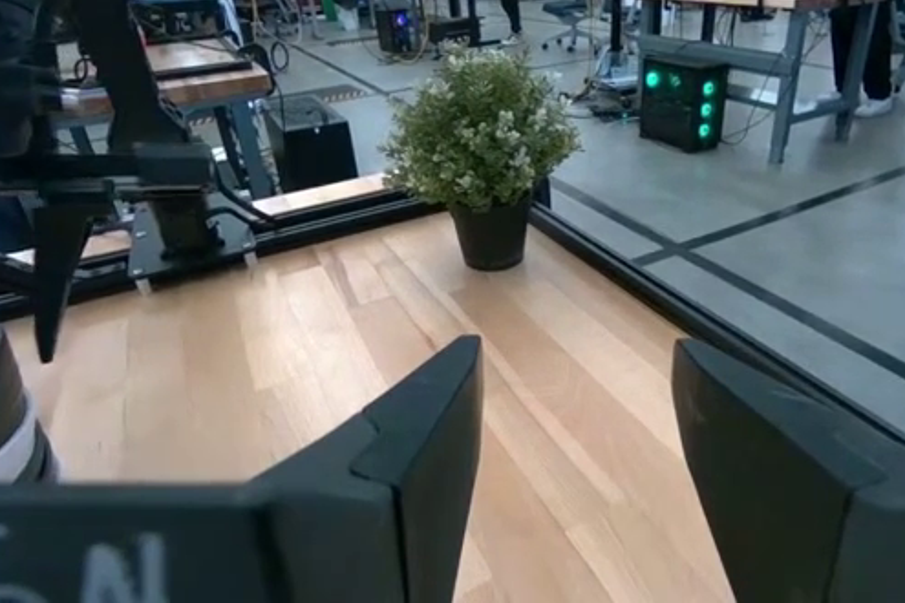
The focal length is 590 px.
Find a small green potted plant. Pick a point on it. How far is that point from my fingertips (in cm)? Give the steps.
Where the fingertips would meet: at (575, 373), depth ≈ 10.9 cm
Small green potted plant: at (481, 137), depth ≈ 52.3 cm
Ahead = object depth − fingertip depth = 52.3 − 10.9 = 41.4 cm
Right of the fingertips ≈ -4.3 cm
Down from the fingertips ≈ -13.8 cm
Total distance = √(ahead² + right² + down²) = √(41.4² + (-4.3)² + (-13.8)²) = 43.9 cm
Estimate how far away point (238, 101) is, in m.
1.77
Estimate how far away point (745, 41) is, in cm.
352.7
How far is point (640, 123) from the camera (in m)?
3.69
